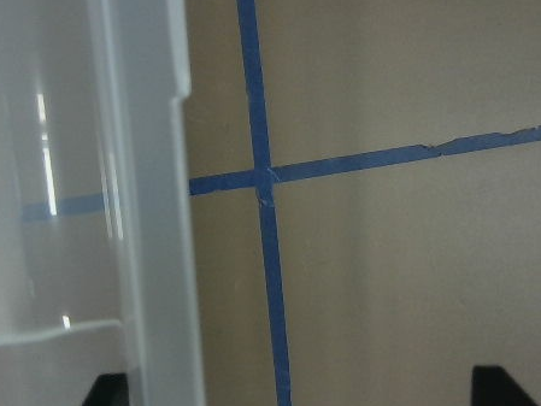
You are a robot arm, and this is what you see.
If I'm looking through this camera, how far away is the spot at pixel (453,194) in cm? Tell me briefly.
I'd say 35.8 cm.
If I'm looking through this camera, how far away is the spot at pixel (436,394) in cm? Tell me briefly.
I'd say 39.5 cm.
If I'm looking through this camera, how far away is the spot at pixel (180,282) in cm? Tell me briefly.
I'd say 32.4 cm.
